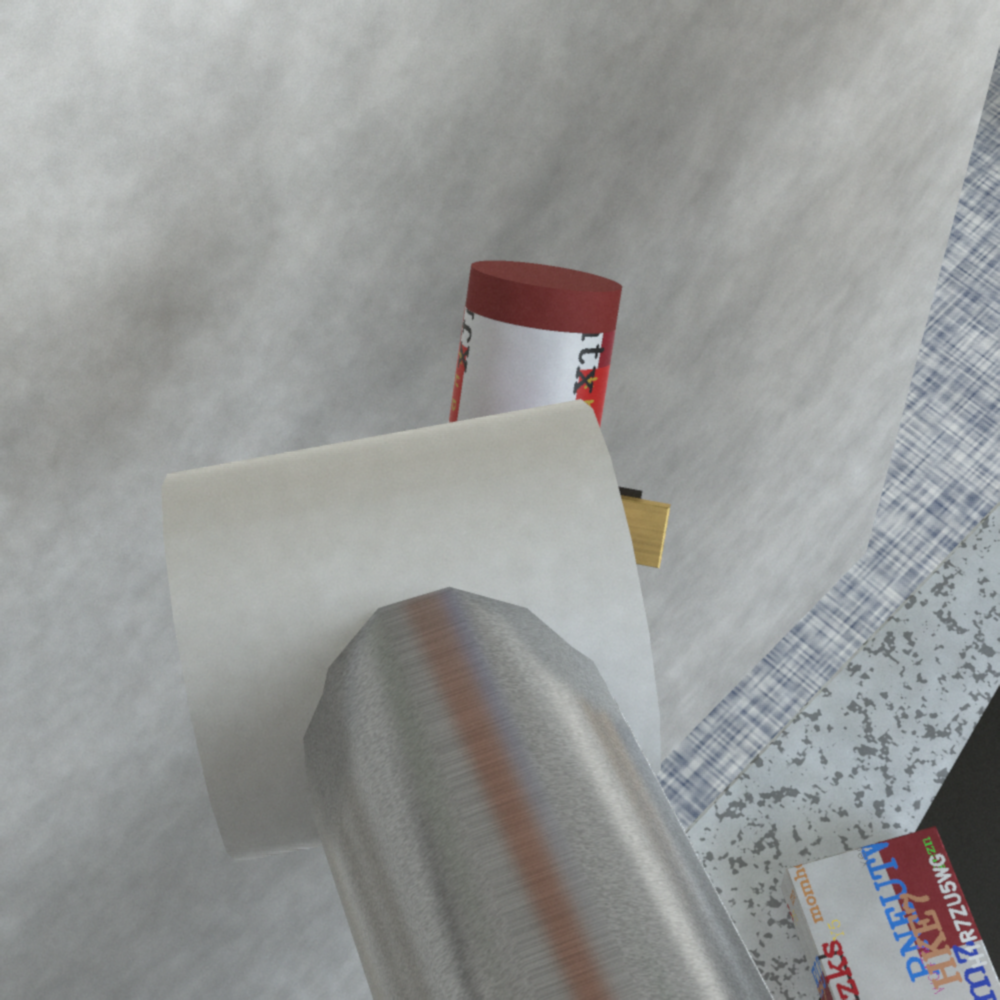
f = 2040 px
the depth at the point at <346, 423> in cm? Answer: ~104.8 cm
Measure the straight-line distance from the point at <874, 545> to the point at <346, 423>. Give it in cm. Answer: ~117.5 cm
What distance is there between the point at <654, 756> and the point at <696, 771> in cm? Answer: ~148.5 cm
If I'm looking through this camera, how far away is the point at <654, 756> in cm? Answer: ~54.2 cm
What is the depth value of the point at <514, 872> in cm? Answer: ~44.2 cm
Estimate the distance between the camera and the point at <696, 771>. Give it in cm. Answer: ~200.5 cm
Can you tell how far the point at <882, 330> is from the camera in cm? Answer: ~166.7 cm
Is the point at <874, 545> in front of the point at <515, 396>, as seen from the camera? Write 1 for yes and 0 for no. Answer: 0
